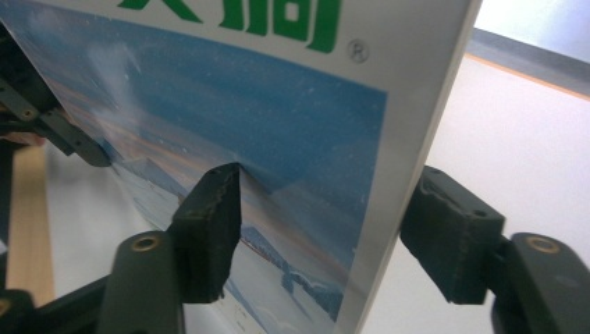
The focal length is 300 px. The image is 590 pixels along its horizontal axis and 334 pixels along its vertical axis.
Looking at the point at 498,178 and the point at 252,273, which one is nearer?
the point at 252,273

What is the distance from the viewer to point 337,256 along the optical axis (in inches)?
3.31

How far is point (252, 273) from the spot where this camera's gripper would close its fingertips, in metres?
0.060

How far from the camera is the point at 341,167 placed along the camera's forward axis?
68 millimetres

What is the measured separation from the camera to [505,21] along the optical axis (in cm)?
149.9

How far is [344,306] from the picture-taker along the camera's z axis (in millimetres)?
94

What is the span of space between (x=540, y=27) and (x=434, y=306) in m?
1.749

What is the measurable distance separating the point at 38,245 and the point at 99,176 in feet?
0.266

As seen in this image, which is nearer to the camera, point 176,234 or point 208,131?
point 176,234

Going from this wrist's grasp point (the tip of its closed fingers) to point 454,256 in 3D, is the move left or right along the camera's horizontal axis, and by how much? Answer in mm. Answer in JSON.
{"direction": "right", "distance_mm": 28}

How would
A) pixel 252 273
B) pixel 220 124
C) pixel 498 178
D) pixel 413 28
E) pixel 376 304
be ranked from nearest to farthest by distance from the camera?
1. pixel 413 28
2. pixel 220 124
3. pixel 252 273
4. pixel 376 304
5. pixel 498 178

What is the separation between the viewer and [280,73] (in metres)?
0.066

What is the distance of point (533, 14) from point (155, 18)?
185.5 cm

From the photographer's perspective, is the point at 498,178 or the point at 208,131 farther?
the point at 498,178

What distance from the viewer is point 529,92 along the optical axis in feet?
1.090

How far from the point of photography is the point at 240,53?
0.231ft

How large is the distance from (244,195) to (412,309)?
15.2 cm

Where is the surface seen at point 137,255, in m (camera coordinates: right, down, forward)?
(-0.032, 0.018, 0.060)

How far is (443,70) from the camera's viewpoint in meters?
0.047

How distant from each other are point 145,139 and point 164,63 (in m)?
0.077

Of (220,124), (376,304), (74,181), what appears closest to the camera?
(220,124)

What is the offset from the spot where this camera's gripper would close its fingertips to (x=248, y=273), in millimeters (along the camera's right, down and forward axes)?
(-31, 46, 35)

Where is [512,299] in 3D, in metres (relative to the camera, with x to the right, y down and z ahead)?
(0.044, 0.027, 0.061)

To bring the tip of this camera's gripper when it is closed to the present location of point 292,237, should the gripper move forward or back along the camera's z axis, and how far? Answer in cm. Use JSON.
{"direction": "back", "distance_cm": 1.9}

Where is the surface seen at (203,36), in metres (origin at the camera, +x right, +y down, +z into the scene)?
(-0.023, -0.032, 0.075)

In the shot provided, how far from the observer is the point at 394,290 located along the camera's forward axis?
0.655 feet
